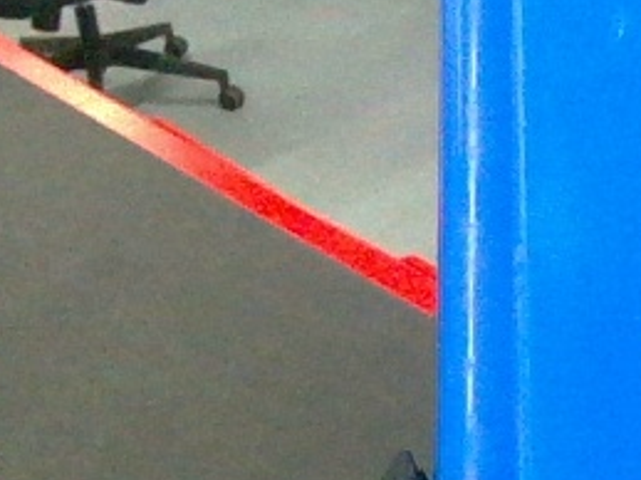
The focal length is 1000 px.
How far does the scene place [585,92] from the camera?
0.08 m

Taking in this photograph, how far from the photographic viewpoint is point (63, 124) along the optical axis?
833 millimetres

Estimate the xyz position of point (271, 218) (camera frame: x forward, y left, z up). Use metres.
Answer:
(0.706, 0.032, 0.015)

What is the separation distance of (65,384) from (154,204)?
186 millimetres

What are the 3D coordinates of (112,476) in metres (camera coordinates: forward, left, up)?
(0.505, 0.099, -0.116)

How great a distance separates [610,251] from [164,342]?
53.0 centimetres

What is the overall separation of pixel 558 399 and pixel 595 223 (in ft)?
0.04

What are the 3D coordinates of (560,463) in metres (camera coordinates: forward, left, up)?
(0.068, -0.017, -0.016)

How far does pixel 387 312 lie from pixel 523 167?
516 mm

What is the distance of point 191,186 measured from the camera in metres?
0.73

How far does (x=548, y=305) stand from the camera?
0.07 m

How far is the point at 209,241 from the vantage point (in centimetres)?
67.1

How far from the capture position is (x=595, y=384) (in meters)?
0.07

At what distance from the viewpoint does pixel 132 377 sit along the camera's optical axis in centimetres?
56.6

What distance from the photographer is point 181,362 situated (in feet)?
1.88

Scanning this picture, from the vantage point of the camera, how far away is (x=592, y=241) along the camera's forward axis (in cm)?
7.3

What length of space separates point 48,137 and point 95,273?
0.675 feet
